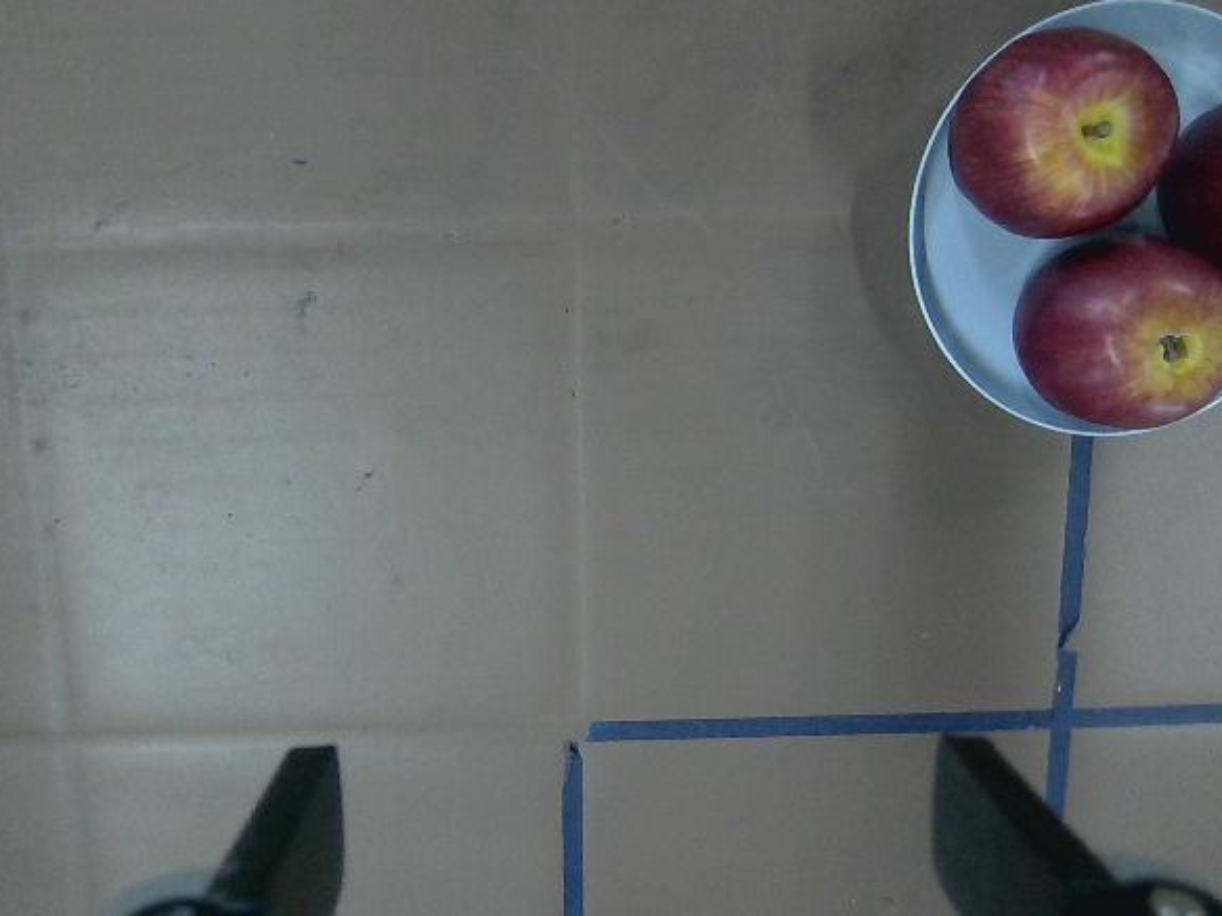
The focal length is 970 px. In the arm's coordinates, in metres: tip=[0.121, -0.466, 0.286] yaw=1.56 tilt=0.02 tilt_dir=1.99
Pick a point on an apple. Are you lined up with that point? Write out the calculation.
Apple: at (1065, 124)
Spot straight below the gripper: (581, 482)
Offset right in the image ≈ 0.177 m
Offset up in the image ≈ 0.141 m
Image right, in the arm's axes = (cos(yaw), sin(yaw)) = (cos(1.56), sin(1.56)) = (0.011, 1.000)
Image up, in the arm's axes = (-sin(yaw), cos(yaw)) = (-1.000, 0.011)
Move = offset right · image right + offset up · image up = 0.177 · (0.011, 1.000) + 0.141 · (-1.000, 0.011) = (-0.139, 0.179) m
Goal = tip + move = (0.121, -0.466) + (-0.139, 0.179) = (-0.018, -0.287) m
Length of the move = √((-0.139)² + 0.179²) = 0.227 m
Lined up (within 0.02 m)? 0.227 ≥ 0.02, so no
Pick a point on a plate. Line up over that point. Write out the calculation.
Plate: at (971, 267)
Spot straight below the gripper: (581, 482)
Offset right in the image ≈ 0.171 m
Offset up in the image ≈ 0.093 m
Image right, in the arm's axes = (cos(yaw), sin(yaw)) = (cos(1.56), sin(1.56)) = (0.011, 1.000)
Image up, in the arm's axes = (-sin(yaw), cos(yaw)) = (-1.000, 0.011)
Move = offset right · image right + offset up · image up = 0.171 · (0.011, 1.000) + 0.093 · (-1.000, 0.011) = (-0.091, 0.172) m
Goal = tip + move = (0.121, -0.466) + (-0.091, 0.172) = (0.030, -0.294) m
Length of the move = √((-0.091)² + 0.172²) = 0.195 m
Already lined up (within 0.02 m)? 0.195 ≥ 0.02, so no
